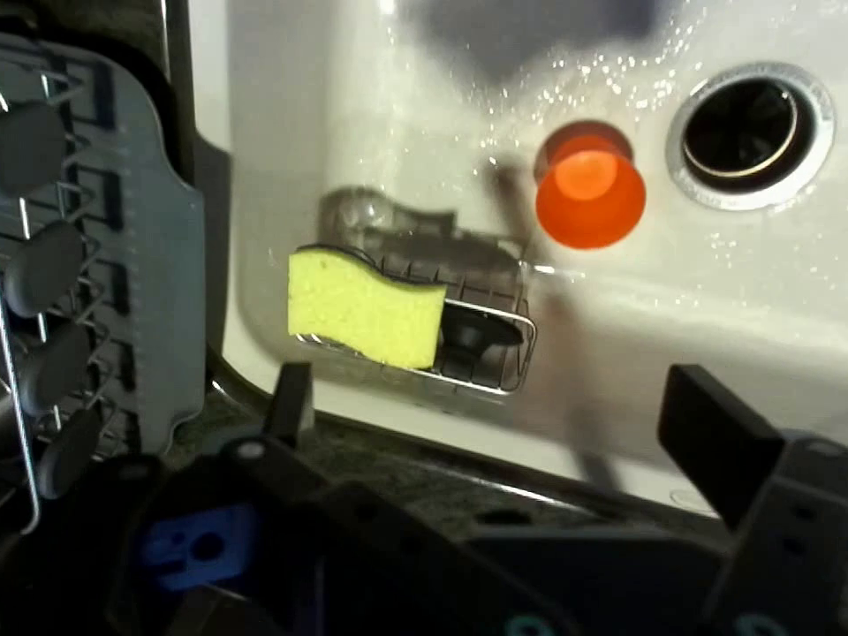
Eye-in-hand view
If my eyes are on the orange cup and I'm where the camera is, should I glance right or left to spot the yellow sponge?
left
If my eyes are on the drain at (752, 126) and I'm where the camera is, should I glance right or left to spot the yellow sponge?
left
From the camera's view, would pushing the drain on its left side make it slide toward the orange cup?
no
